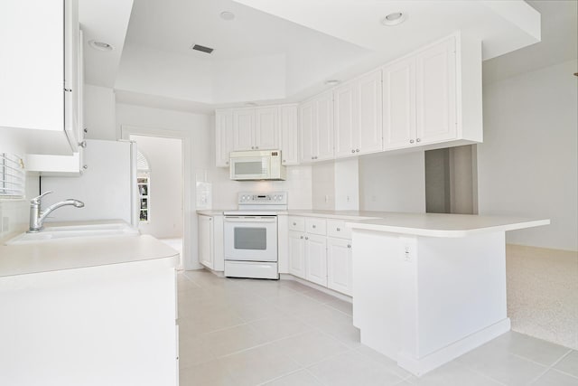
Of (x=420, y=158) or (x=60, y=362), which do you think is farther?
(x=420, y=158)

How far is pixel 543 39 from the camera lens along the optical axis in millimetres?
3961

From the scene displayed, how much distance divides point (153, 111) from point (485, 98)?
5590 millimetres

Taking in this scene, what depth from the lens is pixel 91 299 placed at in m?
1.06

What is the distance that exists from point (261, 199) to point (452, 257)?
9.73 ft

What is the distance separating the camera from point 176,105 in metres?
4.43

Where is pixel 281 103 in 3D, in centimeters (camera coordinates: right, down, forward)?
(-10, -120, 434)

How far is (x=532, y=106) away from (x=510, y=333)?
4274 mm

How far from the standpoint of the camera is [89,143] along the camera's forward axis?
2916 mm

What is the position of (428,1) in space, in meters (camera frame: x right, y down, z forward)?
(0.91, -1.25, 2.12)

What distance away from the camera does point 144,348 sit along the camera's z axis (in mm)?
1133

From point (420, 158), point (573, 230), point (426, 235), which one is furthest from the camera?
point (420, 158)

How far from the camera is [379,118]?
3094 mm

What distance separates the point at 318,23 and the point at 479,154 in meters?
4.84

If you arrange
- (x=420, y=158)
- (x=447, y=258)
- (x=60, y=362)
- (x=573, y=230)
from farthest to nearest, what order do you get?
1. (x=420, y=158)
2. (x=573, y=230)
3. (x=447, y=258)
4. (x=60, y=362)

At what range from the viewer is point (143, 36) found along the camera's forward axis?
145 inches

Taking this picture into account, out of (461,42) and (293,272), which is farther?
(293,272)

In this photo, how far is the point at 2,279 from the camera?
0.81 metres

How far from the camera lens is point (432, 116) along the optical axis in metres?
2.63

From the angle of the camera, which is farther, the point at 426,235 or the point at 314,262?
the point at 314,262

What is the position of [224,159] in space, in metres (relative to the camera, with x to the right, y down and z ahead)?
(-0.91, -0.47, 4.58)

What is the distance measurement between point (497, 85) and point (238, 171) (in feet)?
15.5

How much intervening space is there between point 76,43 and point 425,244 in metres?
2.11
